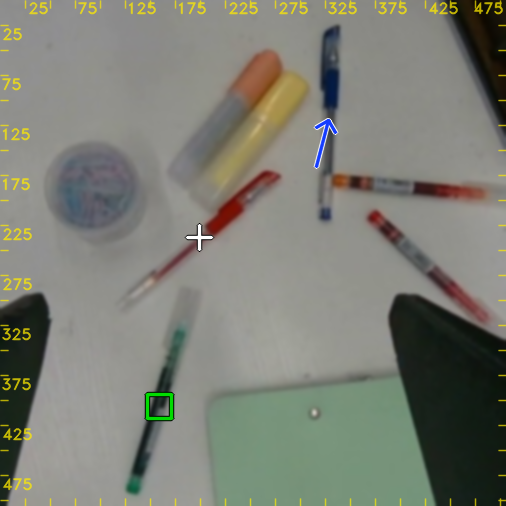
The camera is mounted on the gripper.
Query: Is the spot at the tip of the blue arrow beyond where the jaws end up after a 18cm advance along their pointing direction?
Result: Yes
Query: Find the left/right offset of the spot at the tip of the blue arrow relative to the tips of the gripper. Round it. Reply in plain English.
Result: Approximately 8cm to the right.
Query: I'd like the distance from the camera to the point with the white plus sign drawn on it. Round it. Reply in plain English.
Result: I'd say 41cm.
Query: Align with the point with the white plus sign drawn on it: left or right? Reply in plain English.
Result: left
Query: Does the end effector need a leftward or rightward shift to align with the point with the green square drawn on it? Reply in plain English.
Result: It's left for the point with the green square drawn on it.
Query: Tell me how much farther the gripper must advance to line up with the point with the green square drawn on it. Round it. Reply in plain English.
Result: The point with the green square drawn on it is 9cm ahead.
